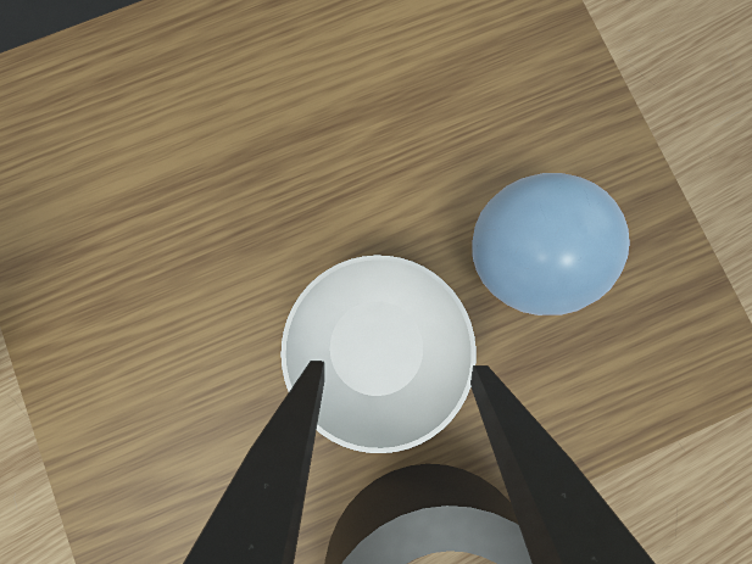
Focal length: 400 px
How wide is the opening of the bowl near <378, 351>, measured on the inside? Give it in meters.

Roughly 0.09 m

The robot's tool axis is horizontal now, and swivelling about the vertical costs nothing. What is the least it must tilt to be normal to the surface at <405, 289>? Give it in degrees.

Roughly 43°

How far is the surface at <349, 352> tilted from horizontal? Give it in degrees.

Roughly 0°

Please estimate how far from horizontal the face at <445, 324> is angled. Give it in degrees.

Roughly 51°

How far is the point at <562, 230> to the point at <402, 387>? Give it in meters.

Roughly 0.11 m

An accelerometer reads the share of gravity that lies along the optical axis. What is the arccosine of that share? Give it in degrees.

Roughly 6°

